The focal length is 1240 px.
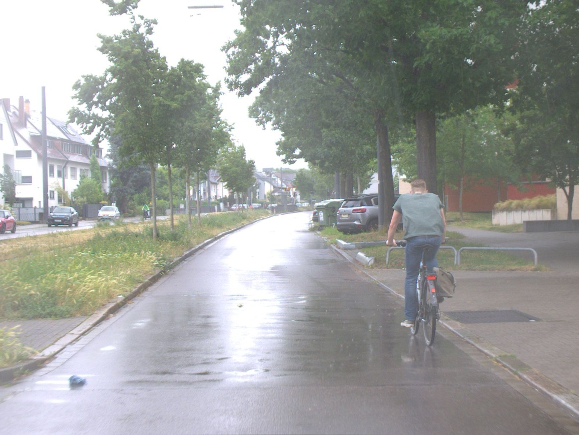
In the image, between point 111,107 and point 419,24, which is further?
point 111,107

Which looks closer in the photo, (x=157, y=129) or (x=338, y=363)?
(x=338, y=363)

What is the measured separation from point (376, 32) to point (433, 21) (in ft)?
9.67

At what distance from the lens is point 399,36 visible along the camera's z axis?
1118 inches

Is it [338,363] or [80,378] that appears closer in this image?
[80,378]

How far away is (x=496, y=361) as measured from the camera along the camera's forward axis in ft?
38.6

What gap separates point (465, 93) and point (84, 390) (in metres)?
20.5

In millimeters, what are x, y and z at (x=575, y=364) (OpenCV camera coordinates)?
(2544, 1296, 11048)

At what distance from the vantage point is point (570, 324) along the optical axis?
14449mm

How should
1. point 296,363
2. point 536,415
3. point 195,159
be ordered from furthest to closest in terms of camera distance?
point 195,159 > point 296,363 > point 536,415

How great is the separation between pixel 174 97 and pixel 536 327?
22803mm

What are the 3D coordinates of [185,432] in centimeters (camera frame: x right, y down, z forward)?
(-69, 142, 824)

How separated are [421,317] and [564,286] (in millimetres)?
8844

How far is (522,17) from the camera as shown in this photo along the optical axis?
87.0ft

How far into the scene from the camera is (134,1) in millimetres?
34922

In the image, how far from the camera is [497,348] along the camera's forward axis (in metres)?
12.2

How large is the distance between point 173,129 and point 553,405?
86.9ft

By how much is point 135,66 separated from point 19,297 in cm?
1801

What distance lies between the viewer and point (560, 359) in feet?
37.4

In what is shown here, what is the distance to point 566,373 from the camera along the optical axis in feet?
34.6

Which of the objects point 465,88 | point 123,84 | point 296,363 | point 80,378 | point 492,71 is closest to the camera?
point 80,378

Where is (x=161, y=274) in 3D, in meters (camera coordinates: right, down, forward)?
(-2.47, 1.08, 23.86)

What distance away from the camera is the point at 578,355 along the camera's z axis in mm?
11594
